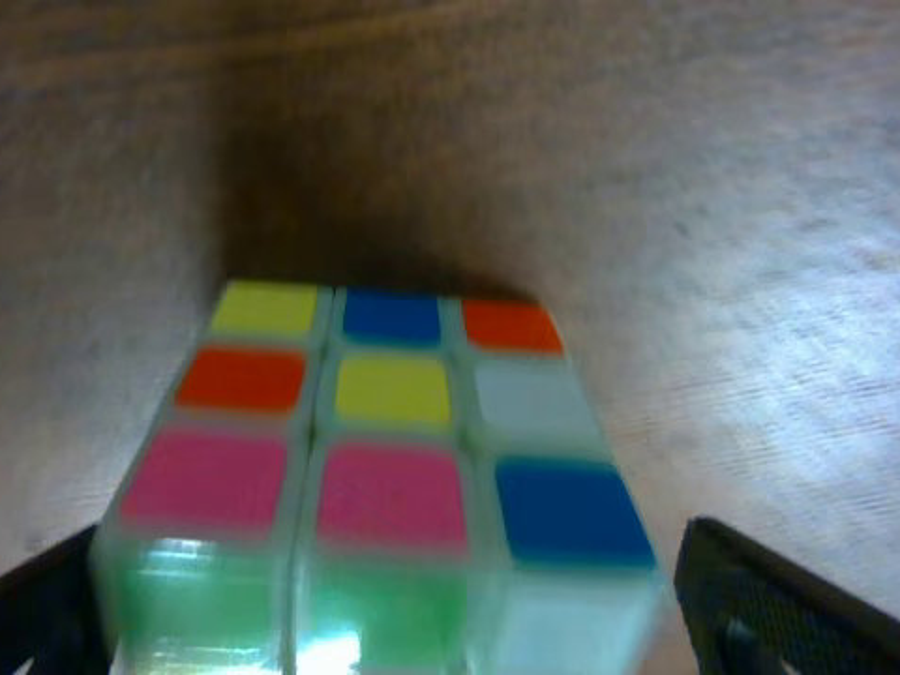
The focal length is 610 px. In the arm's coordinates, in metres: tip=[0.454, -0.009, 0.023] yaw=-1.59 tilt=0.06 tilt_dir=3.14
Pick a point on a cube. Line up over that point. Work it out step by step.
Cube: pixel (576, 574)
Spot straight below the gripper: (404, 435)
Error right in the picture ≈ 0.017 m
Error up in the picture ≈ 0.028 m (as if seen from straight overhead; perspective puts the point's pixel below the landing spot)
Picture right, in the arm's axes = (cos(yaw), sin(yaw)) = (cos(-1.59), sin(-1.59)) = (-0.019, -1.000)
Picture up, in the arm's axes = (-sin(yaw), cos(yaw)) = (1.000, -0.019)
Move = error right * picture right + error up * picture up = 0.017 * (-0.019, -1.000) + 0.028 * (1.000, -0.019) = (0.028, -0.018) m
New position = tip + move = (0.454, -0.009) + (0.028, -0.018) = (0.482, -0.027) m
Length of the move = sqrt(0.028^2 + (-0.018)^2) = 0.033 m
Lined up to begin with (within 0.02 m)? 0.033 >= 0.02, so no
